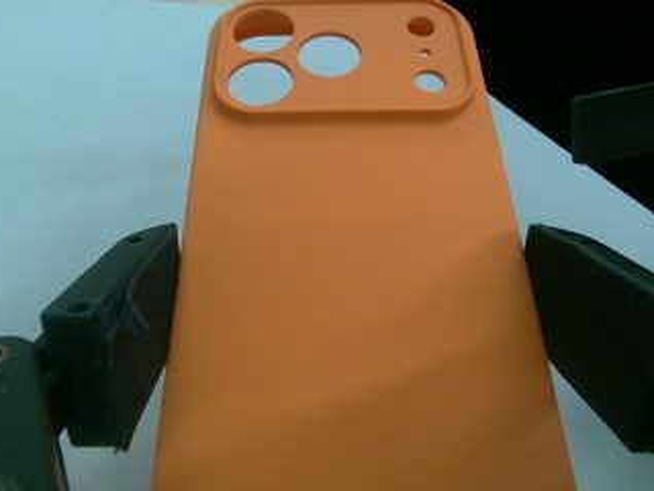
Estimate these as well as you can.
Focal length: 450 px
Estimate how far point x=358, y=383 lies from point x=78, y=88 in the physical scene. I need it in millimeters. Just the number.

233

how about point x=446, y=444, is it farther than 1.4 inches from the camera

yes

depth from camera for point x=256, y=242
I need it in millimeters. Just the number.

88

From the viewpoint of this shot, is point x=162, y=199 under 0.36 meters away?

yes

